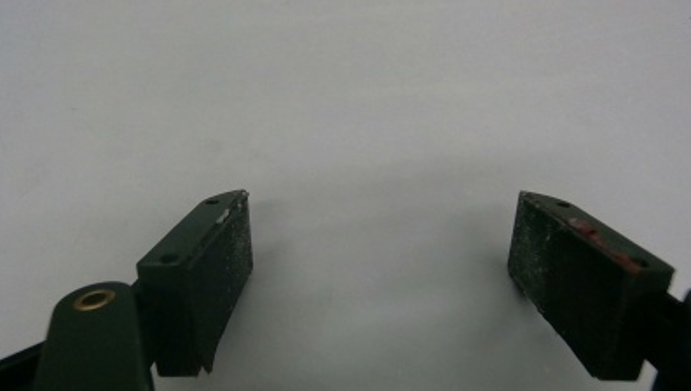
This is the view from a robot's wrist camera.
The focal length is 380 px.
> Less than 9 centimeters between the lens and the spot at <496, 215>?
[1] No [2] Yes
1
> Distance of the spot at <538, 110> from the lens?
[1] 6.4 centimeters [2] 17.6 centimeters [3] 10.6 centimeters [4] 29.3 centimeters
2
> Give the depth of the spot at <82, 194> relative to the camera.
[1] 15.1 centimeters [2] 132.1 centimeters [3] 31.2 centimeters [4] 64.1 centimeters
1
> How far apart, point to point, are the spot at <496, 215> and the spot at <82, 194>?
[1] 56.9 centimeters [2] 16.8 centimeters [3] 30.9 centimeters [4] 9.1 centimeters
2
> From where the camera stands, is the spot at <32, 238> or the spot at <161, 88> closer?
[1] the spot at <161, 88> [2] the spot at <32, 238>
2
